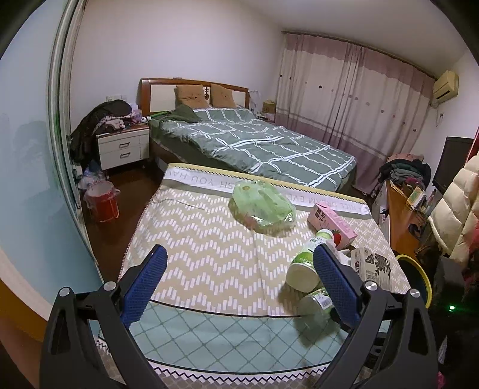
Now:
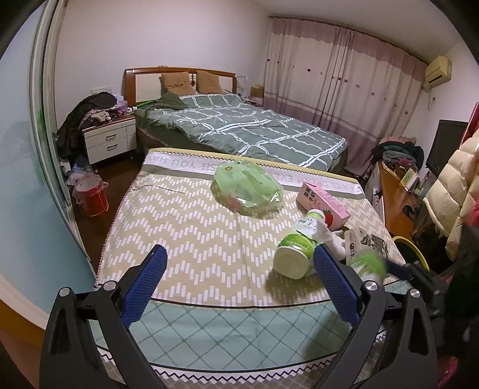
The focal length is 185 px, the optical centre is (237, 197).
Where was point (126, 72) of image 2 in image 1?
[142, 81]
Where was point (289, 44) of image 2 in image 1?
[302, 60]
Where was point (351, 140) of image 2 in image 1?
[360, 158]
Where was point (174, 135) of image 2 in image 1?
[188, 148]
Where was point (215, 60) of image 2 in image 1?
[229, 75]
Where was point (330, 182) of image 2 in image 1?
[339, 202]
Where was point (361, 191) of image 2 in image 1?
[368, 212]
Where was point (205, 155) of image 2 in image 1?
[223, 173]
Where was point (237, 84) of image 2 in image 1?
[250, 99]
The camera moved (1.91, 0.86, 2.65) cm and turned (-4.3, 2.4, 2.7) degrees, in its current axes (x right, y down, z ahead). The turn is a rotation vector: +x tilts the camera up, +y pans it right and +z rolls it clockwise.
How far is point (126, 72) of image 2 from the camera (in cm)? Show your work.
In image 1: (142, 81)
Lens distortion: too large to triangulate
Estimated depth ≈ 144.3 cm
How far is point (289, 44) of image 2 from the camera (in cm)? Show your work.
In image 1: (302, 60)
Lens distortion: too large to triangulate
Estimated depth ≈ 243.5 cm
